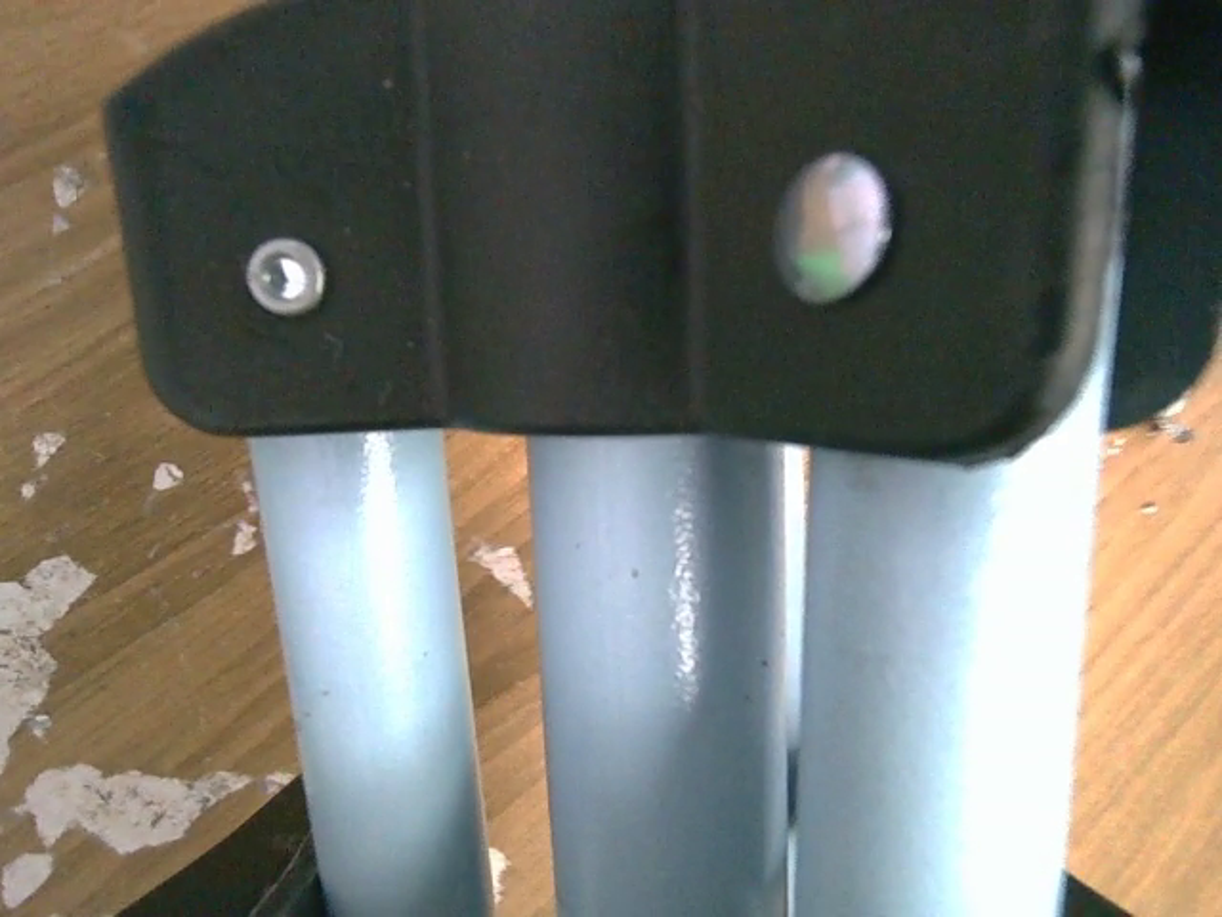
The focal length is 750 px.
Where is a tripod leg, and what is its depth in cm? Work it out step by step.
Pixel: (354, 505)
Edge pixels: (289, 685), (467, 666)
Apparent span = sqrt((467 - 289)^2 + (685 - 666)^2) = 179 px
Actual span: about 1.6 cm
Distance = focal length * actual span / apparent span = 750 * 1.6 / 179 = 6.7 cm
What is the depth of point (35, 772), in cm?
11.4
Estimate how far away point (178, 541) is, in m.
0.123
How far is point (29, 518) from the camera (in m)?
0.117
